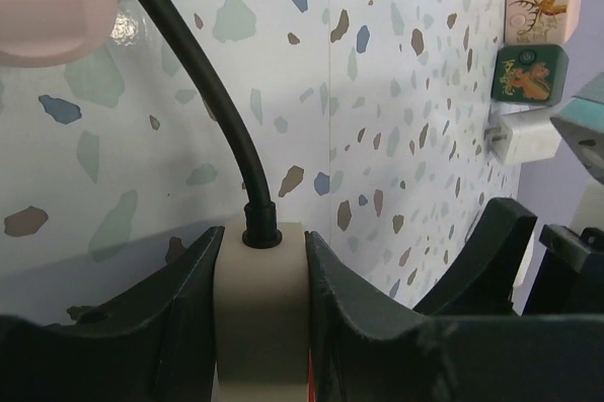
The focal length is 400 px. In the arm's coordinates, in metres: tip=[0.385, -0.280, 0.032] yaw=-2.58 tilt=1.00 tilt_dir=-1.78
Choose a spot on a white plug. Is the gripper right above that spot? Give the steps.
White plug: at (524, 138)
Where the gripper would land: (228, 225)
Offset right in the image ≈ 0.362 m
Offset up in the image ≈ 0.012 m
Image right, in the arm's axes = (cos(yaw), sin(yaw)) = (cos(-2.58), sin(-2.58)) = (-0.846, -0.533)
Image up, in the arm's axes = (-sin(yaw), cos(yaw)) = (0.533, -0.846)
Move = offset right × image right + offset up × image up = 0.362 × (-0.846, -0.533) + 0.012 × (0.533, -0.846) = (-0.300, -0.203) m
New position = tip + move = (0.385, -0.280) + (-0.300, -0.203) = (0.085, -0.483) m
Distance to move = √((-0.300)² + (-0.203)²) = 0.362 m
Lined up (within 0.02 m)? 0.362 ≥ 0.02, so no
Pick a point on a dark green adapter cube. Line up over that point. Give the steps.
Dark green adapter cube: at (530, 70)
Where the gripper would land: (228, 225)
Offset right in the image ≈ 0.361 m
Offset up in the image ≈ 0.080 m
Image right, in the arm's axes = (cos(yaw), sin(yaw)) = (cos(-2.58), sin(-2.58)) = (-0.846, -0.533)
Image up, in the arm's axes = (-sin(yaw), cos(yaw)) = (0.533, -0.846)
Move = offset right × image right + offset up × image up = 0.361 × (-0.846, -0.533) + 0.080 × (0.533, -0.846) = (-0.263, -0.260) m
New position = tip + move = (0.385, -0.280) + (-0.263, -0.260) = (0.122, -0.540) m
Distance to move = √((-0.263)² + (-0.260)²) = 0.370 m
Lined up before the move (within 0.02 m)? 0.370 ≥ 0.02, so no
